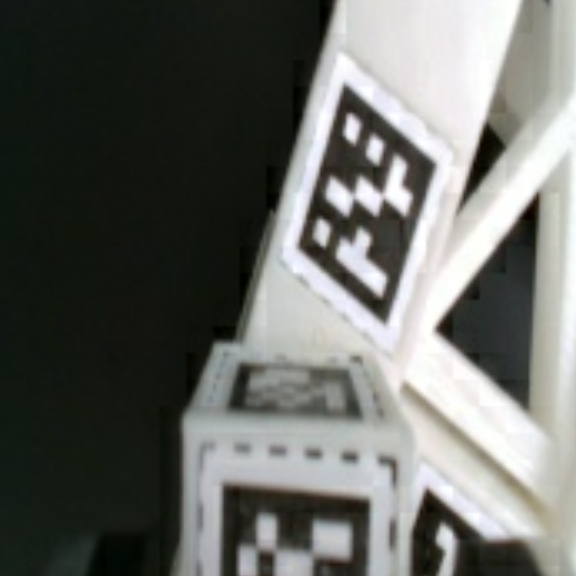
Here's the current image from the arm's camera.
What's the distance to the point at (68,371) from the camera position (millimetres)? 208 mm
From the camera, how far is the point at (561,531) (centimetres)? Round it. 11 cm
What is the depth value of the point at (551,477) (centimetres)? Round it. 11 cm
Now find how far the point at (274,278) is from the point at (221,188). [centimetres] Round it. 10 cm
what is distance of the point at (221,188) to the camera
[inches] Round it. 8 in
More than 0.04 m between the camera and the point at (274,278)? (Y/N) Y
